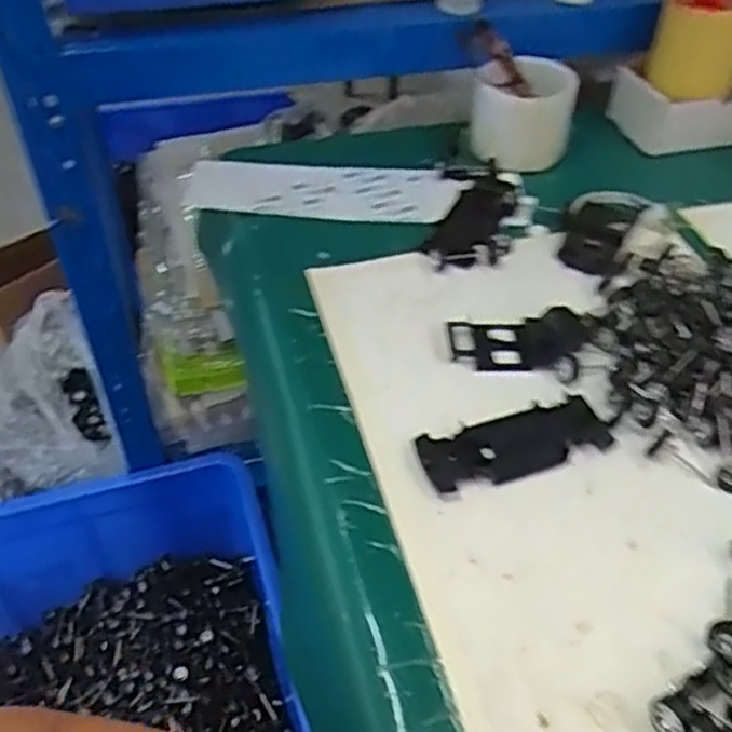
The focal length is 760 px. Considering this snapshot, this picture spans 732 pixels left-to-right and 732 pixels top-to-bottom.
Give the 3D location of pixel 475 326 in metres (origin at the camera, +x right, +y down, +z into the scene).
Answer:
(0.080, -0.029, 0.554)

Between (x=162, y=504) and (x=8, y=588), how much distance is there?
245 millimetres

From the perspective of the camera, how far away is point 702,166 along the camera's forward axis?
771 mm

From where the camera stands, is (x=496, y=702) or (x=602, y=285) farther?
(x=602, y=285)

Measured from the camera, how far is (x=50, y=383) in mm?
1190

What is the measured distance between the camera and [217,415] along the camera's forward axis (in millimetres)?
1005

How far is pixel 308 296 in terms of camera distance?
57.7 cm

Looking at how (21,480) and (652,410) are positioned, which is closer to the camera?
(652,410)

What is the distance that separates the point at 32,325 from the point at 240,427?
436mm

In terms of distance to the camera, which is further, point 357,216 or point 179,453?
point 179,453

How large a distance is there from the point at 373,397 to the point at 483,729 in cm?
21.1

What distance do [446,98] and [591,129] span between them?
0.31 m

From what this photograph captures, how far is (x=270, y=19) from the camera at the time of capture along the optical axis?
0.67 m

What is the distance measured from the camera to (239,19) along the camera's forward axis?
658 mm

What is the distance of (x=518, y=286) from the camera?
599mm

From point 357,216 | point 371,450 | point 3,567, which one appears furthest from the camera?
point 3,567

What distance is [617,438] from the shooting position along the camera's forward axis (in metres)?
0.49

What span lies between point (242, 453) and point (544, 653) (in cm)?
72.9

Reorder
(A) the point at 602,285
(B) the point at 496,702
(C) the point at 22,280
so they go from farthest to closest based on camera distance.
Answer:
(C) the point at 22,280 → (A) the point at 602,285 → (B) the point at 496,702

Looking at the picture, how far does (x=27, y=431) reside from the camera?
1.14 m

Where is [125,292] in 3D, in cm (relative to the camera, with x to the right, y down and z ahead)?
(-37.6, -11.6, 119.1)

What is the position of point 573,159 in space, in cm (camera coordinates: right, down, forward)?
(20.6, -20.5, 75.4)

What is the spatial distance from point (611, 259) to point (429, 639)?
0.35m
